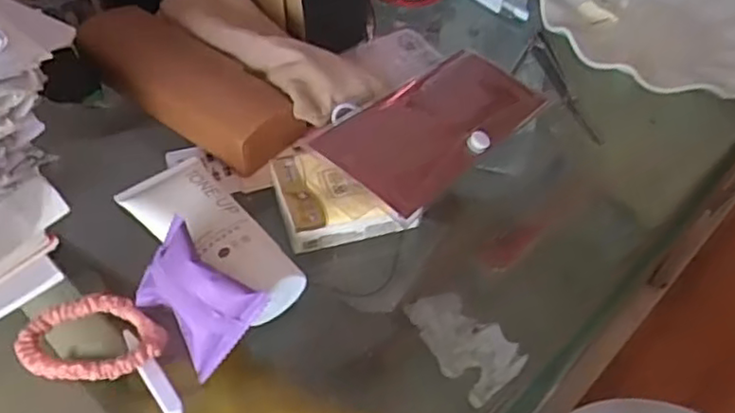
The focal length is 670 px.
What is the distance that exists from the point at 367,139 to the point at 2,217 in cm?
19.2

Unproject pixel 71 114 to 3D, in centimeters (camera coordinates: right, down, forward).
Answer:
(-26.9, -8.4, 60.5)

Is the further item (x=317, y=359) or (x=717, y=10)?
(x=317, y=359)

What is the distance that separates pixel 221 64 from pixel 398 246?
297mm

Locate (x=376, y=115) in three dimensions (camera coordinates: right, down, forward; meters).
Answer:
(0.006, -0.056, 0.408)

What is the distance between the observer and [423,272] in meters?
0.683

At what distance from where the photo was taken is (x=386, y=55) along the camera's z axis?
0.476 meters

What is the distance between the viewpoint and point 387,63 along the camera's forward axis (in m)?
0.467

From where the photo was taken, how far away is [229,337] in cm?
31.2

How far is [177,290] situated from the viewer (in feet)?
1.019

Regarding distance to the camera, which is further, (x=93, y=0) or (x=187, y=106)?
(x=93, y=0)

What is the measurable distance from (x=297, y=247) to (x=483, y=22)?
51.2 centimetres

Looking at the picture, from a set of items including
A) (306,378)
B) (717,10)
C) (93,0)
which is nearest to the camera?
(93,0)

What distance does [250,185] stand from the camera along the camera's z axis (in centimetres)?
39.9

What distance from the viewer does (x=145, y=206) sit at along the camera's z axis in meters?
0.374

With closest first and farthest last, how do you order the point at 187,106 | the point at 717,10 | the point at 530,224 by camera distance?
the point at 187,106 → the point at 717,10 → the point at 530,224

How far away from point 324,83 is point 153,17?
0.474 ft

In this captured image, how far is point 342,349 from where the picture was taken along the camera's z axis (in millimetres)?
656

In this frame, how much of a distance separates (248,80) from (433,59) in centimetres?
13.7

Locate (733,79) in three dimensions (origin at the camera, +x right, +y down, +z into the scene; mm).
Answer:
(247, -86, 448)

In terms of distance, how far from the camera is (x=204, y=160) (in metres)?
0.413

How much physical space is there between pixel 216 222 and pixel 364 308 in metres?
0.321

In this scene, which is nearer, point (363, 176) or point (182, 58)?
point (363, 176)
